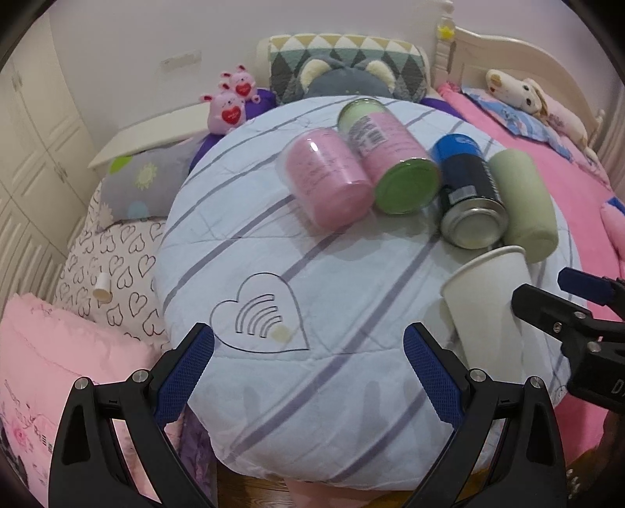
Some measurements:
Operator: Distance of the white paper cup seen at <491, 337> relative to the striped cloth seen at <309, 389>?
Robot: 4.6 in
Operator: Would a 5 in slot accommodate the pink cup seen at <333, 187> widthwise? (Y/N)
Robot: Y
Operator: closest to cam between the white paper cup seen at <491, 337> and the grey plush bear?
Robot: the white paper cup
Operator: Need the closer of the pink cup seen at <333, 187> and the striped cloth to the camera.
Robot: the striped cloth
